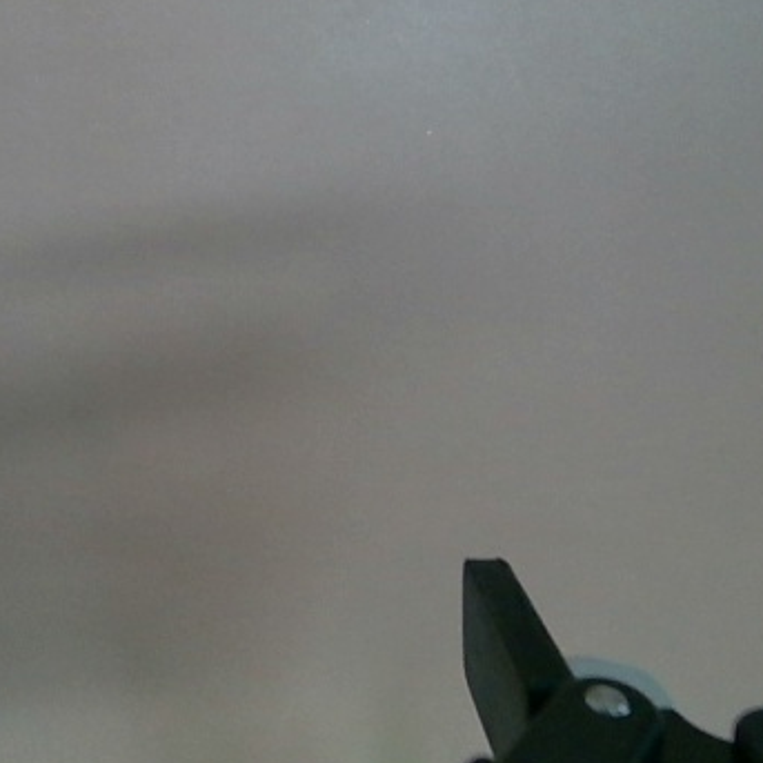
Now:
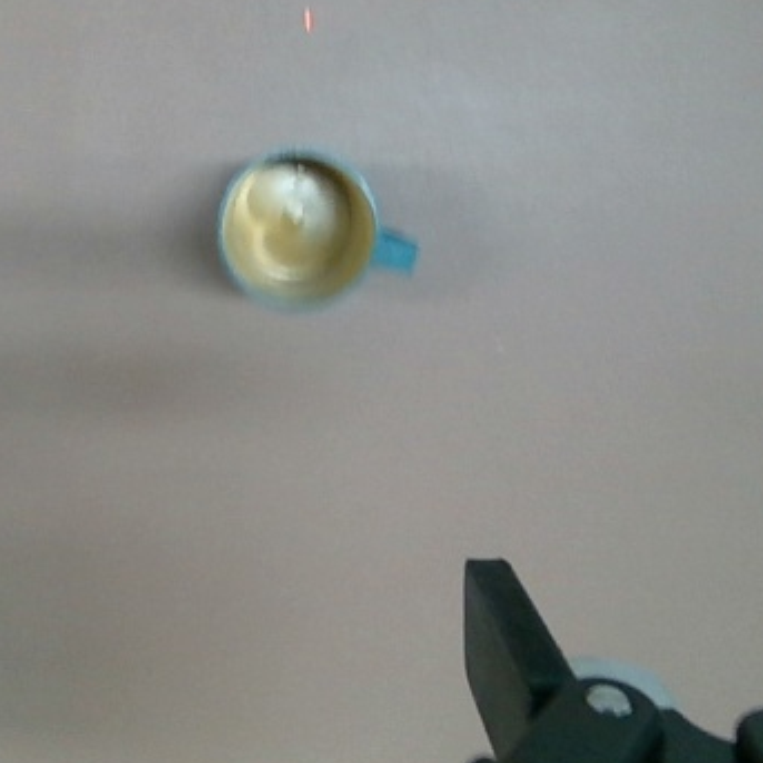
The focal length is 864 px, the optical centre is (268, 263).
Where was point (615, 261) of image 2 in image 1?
[528, 42]
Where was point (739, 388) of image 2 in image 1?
[672, 144]
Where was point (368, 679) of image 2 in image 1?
[364, 474]
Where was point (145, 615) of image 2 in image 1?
[153, 444]
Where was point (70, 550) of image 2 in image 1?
[76, 396]
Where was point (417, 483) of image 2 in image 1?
[376, 286]
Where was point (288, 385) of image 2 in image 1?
[241, 214]
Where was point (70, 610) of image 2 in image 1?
[86, 450]
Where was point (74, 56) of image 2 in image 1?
out of view
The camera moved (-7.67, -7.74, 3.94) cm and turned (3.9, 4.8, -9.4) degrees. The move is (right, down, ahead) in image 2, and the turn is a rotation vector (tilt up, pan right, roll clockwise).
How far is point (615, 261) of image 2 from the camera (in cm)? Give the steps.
Same point in image 1: (528, 42)
Lens distortion: small
Without the rotation = (528, 42) rotated by (-3.9, -4.8, 9.4) degrees = (475, 145)
Disparity in x = 475 - 615 = -140 px
Pixels from centre = 475 - 268 = 207 px
Depth = (focal length × move right - pixels from centre × move ahead) / disparity = (864 × (-7.67) - 207 × 3.94) / (-140) = (-6626.88 - 815.58) / (-140) = -7442.46 / (-140) = 53.2 cm
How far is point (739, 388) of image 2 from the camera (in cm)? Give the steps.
Same point in image 1: (672, 144)
Lens distortion: small
Without the rotation = (672, 144) rotated by (-3.9, -4.8, 9.4) degrees = (594, 265)
Disparity in x = 594 - 739 = -145 px
Pixels from centre = 594 - 268 = 326 px
Depth = (focal length × move right - pixels from centre × move ahead) / disparity = (864 × (-7.67) - 326 × 3.94) / (-145) = (-6626.88 - 1284.44) / (-145) = -7911.32 / (-145) = 54.6 cm
